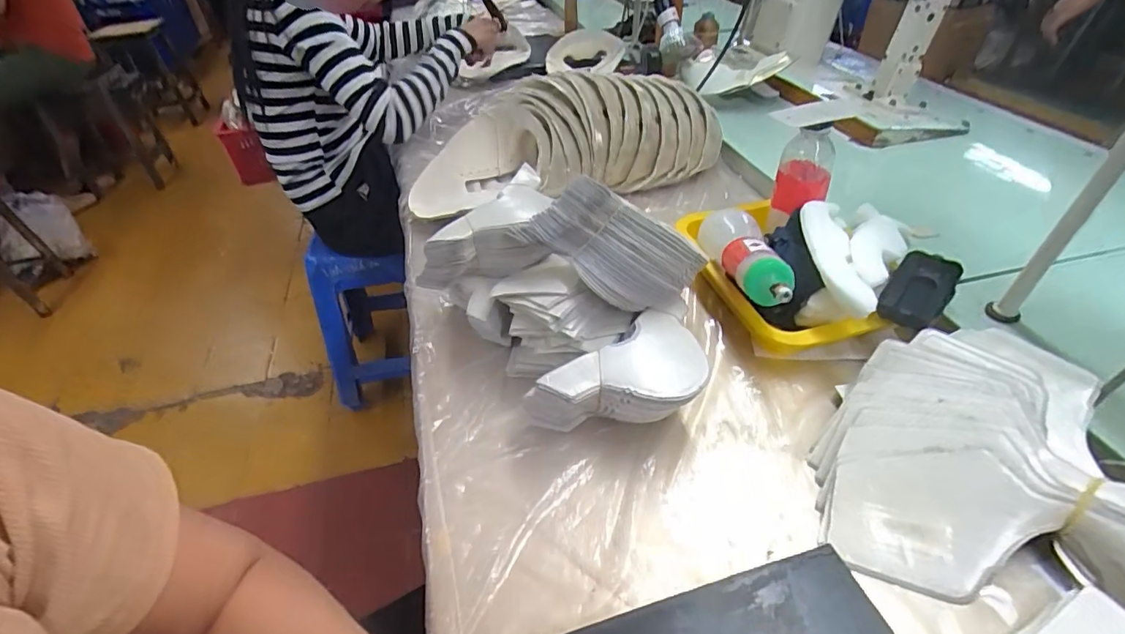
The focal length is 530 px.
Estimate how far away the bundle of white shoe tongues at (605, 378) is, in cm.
48.7
